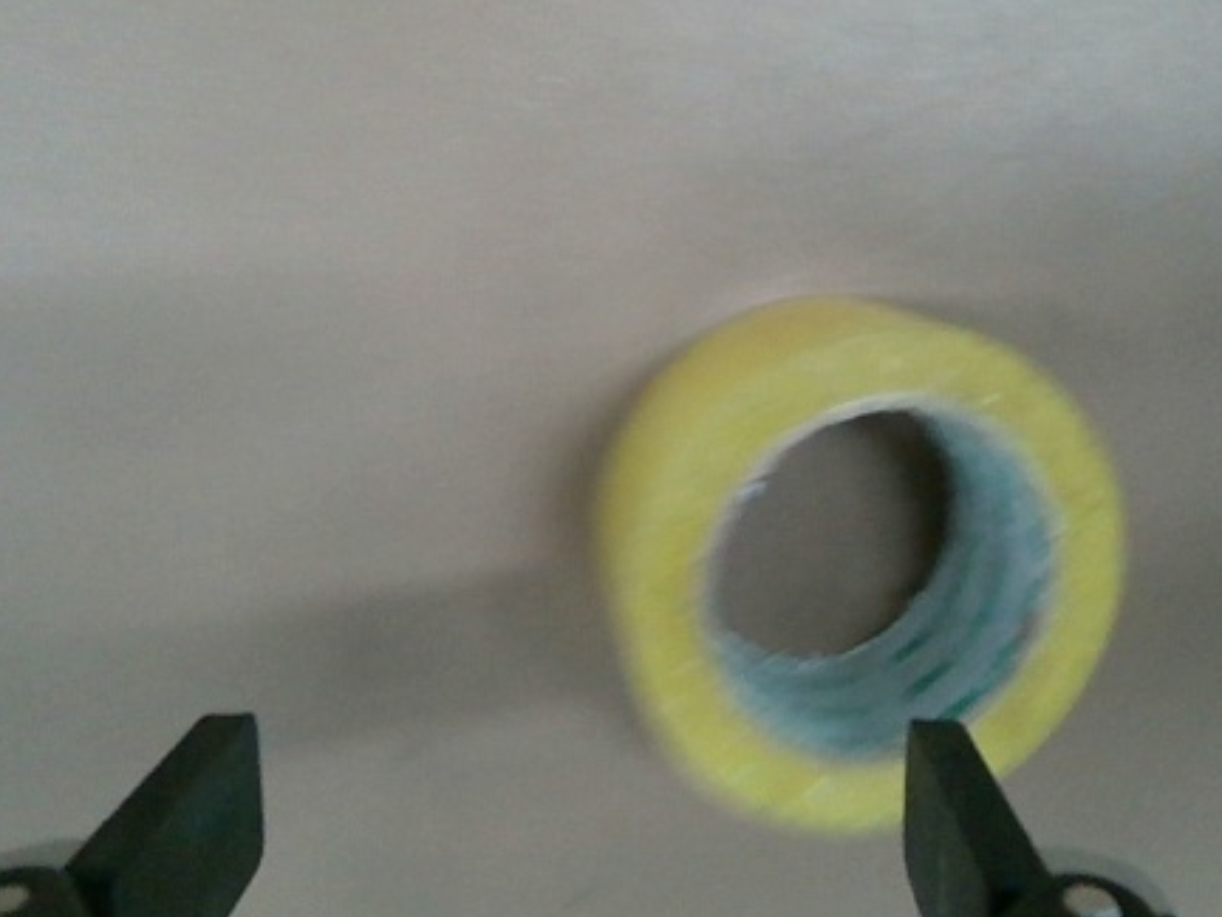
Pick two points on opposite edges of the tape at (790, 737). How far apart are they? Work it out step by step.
True span ≈ 11.0 cm
Edges: (624, 659), (1096, 440)
Span in pixels = √((1096 − 624)² + (659 − 440)²) = 520 px
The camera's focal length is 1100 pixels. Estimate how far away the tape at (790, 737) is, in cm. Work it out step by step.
Depth = focal length × true span ÷ span in pixels = 1100 × 11.0 ÷ 520 = 23.3 cm
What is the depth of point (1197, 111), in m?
0.266
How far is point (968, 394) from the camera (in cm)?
22.3
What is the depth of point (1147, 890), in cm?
30.3
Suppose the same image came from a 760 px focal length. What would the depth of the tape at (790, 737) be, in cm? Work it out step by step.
Depth = focal length × true span ÷ span in pixels = 760 × 11.0 ÷ 520 = 16.1 cm
